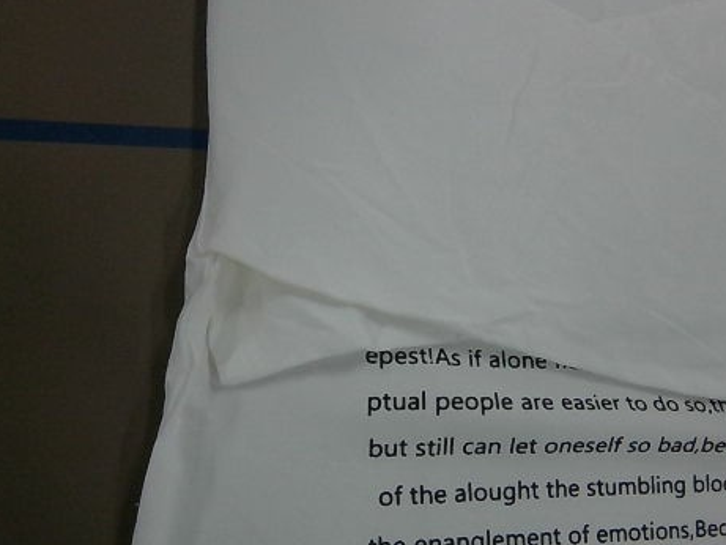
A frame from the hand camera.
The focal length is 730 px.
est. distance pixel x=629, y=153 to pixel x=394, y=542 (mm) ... 243
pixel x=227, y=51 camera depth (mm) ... 367
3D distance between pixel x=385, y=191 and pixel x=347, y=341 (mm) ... 79
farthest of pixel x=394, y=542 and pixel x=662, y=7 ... pixel x=662, y=7
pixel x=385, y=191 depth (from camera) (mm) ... 371
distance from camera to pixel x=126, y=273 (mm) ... 335
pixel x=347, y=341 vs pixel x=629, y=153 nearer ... pixel x=347, y=341
